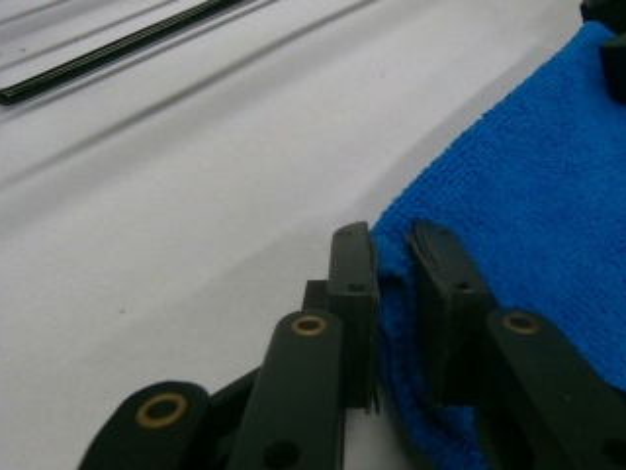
The depth of the point at column 319, row 89 is 14.2 centimeters.
The depth of the point at column 294, row 32 is 15.2 centimeters.
The depth of the point at column 372, row 267 is 8.0 centimeters.
The depth of the point at column 73, row 130 is 12.7 centimeters.
The depth of the point at column 169, row 130 is 13.0 centimeters.
The depth of the point at column 533, row 284 is 9.3 centimeters.
